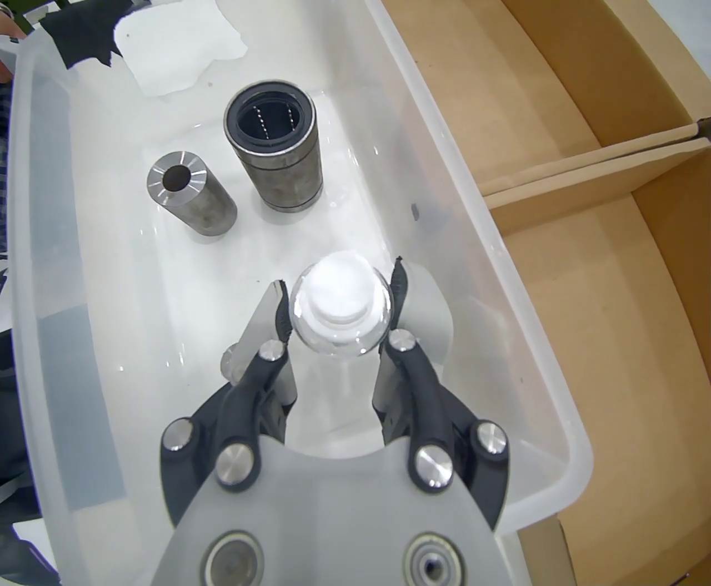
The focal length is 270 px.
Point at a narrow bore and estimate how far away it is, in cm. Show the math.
Location: (176, 178)
Edges: (162, 178), (190, 178)
Apparent size = 190 - 162 = 28 px
Actual size: about 1.6 cm
Depth = focal length * actual size / apparent size = 270 * 1.6 / 28 = 15.4 cm
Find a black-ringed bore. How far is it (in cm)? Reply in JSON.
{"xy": [280, 160], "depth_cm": 14.5}
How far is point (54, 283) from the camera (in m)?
0.200
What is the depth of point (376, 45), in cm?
13.3
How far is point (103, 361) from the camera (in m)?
0.190
